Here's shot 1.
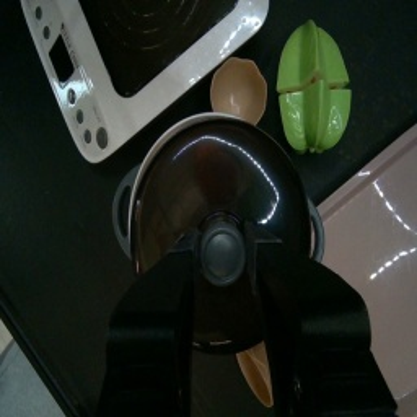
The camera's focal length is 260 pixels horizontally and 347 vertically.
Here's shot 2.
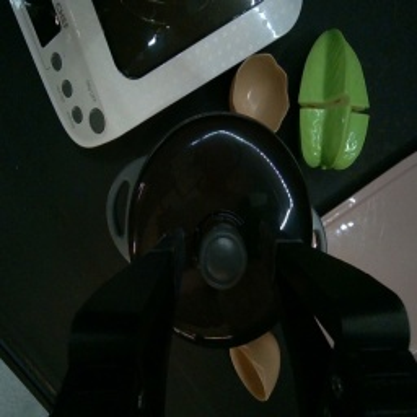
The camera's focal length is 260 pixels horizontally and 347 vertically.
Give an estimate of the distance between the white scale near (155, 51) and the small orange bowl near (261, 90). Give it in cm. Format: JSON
{"estimate_cm": 7.9}
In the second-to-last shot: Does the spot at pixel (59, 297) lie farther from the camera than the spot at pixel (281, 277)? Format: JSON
{"estimate": true}
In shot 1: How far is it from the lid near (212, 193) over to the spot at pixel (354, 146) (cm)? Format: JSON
{"estimate_cm": 14.6}
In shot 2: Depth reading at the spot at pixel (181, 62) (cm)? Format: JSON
{"estimate_cm": 17.5}
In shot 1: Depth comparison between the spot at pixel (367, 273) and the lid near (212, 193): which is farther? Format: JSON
{"estimate": "spot at pixel (367, 273)"}
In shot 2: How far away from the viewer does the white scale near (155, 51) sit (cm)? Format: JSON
{"estimate_cm": 17.5}
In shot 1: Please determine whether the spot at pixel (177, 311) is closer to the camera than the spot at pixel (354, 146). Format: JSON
{"estimate": true}
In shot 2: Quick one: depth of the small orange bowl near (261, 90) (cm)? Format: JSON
{"estimate_cm": 19.2}
